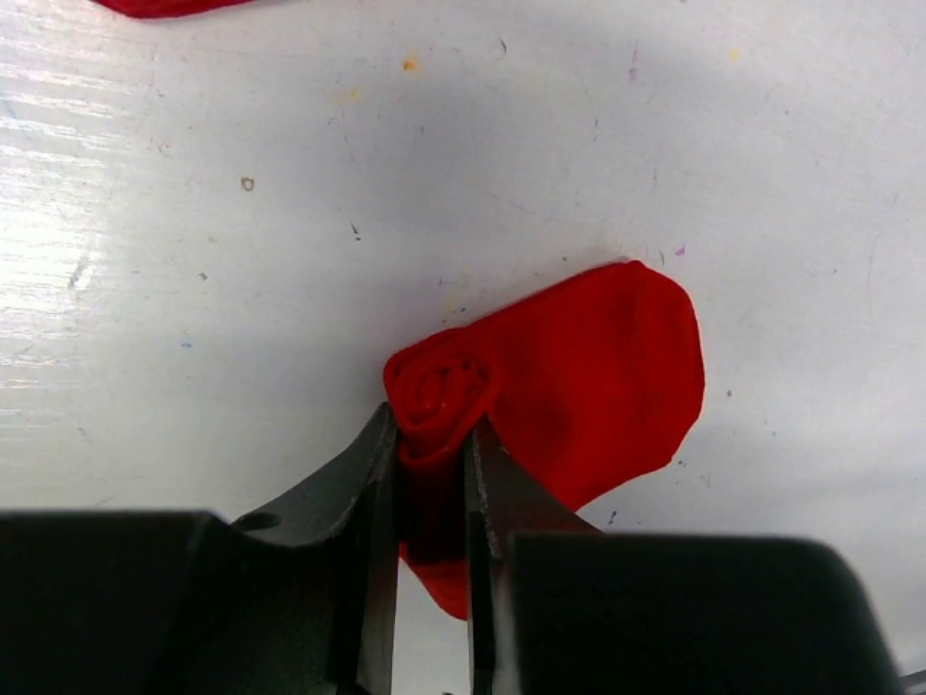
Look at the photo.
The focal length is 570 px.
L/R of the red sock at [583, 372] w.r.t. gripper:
right
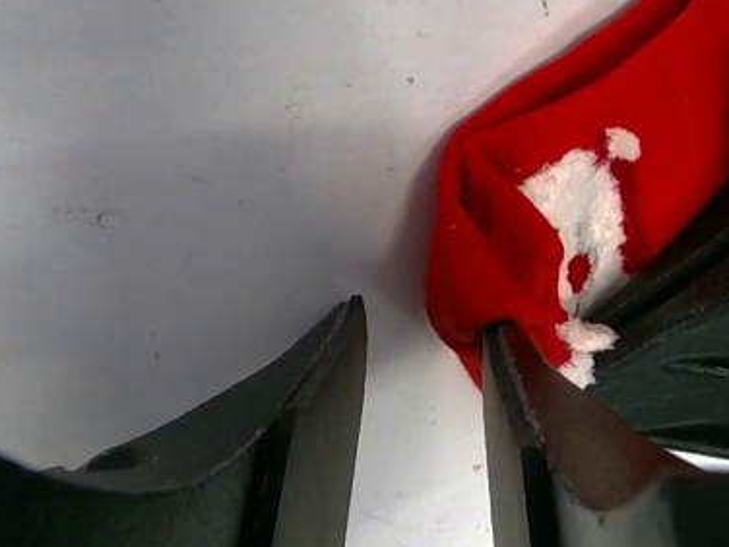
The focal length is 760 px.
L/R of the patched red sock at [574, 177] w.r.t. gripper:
right
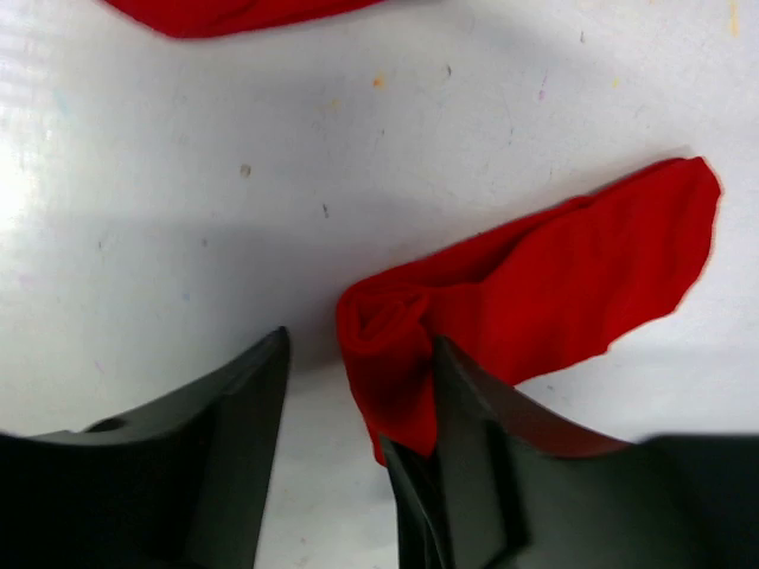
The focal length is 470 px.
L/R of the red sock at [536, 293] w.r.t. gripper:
right
